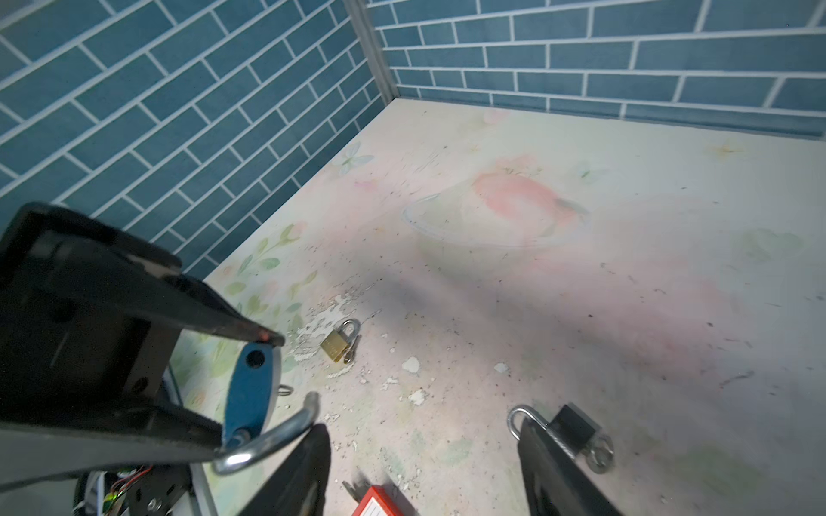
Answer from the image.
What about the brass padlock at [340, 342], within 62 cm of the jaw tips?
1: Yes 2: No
1
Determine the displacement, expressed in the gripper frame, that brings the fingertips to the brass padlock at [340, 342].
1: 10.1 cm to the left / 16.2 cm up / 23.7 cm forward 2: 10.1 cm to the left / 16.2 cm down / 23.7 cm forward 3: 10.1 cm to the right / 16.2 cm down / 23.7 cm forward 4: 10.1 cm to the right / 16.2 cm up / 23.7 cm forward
2
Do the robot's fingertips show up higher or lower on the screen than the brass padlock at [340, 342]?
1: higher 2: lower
2
